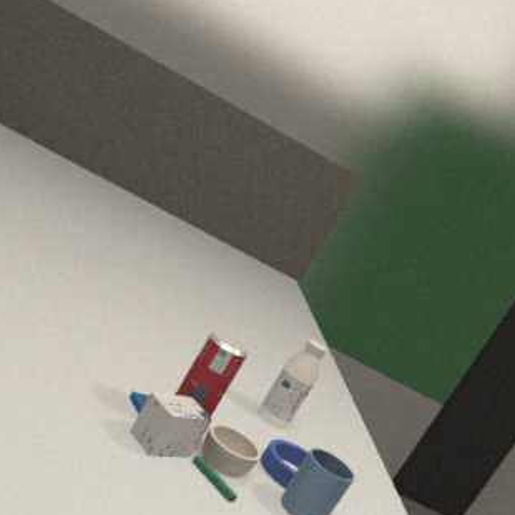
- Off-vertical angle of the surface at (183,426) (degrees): 2
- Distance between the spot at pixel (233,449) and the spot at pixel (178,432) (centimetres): 12
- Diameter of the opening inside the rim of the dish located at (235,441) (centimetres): 6
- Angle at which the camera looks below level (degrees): 10
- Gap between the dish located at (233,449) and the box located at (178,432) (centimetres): 2
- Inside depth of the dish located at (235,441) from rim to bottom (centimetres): 3
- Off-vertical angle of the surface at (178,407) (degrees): 89
